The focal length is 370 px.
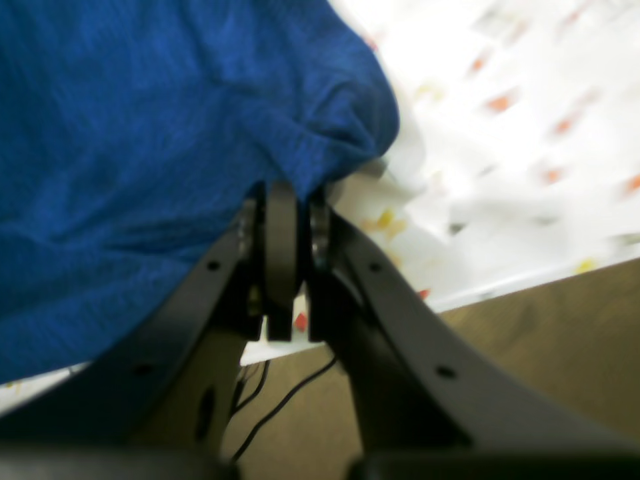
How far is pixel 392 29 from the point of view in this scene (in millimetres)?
155

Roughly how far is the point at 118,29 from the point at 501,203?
193 mm

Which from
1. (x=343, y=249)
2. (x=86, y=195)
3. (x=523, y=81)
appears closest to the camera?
(x=343, y=249)

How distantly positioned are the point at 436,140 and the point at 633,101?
2.77 inches

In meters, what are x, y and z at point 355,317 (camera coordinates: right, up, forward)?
(0.007, -0.017, 0.079)

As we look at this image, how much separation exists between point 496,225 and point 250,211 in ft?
0.388

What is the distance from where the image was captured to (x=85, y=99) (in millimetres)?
177

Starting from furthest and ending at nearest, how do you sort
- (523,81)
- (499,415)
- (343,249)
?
1. (523,81)
2. (343,249)
3. (499,415)

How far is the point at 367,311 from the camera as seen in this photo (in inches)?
2.90

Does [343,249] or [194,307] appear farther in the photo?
[343,249]

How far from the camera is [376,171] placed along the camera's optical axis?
17.3 cm

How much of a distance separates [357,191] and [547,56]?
9.0cm

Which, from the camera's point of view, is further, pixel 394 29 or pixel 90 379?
pixel 394 29

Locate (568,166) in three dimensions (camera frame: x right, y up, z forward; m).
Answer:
(0.100, 0.030, 0.155)

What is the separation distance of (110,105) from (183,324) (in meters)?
0.158

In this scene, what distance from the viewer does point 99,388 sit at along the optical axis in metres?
0.051

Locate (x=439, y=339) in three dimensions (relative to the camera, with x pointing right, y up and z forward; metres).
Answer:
(0.021, -0.017, 0.066)

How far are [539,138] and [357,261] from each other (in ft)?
0.381

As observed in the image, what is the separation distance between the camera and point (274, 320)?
9.7 centimetres

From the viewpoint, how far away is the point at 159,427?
0.050 meters

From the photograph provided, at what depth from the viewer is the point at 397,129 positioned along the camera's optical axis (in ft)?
0.534

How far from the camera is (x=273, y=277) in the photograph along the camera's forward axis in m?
0.091

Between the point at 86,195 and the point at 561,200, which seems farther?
the point at 86,195
